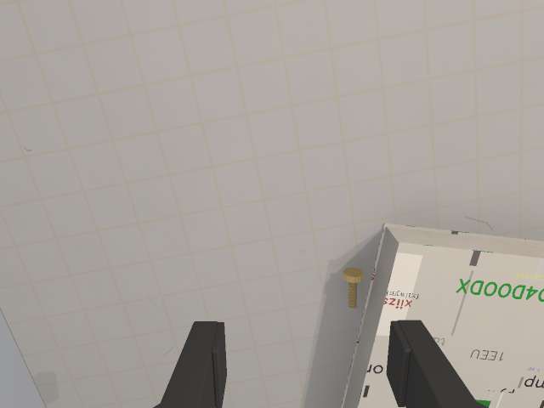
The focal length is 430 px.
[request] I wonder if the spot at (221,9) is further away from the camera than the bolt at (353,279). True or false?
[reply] false
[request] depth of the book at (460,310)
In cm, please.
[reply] 27.8 cm
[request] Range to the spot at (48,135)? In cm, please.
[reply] 26.4 cm
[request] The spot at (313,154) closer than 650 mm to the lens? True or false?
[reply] true
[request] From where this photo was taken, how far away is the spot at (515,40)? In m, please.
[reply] 0.255 m
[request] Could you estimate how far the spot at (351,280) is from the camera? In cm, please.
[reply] 28.9 cm
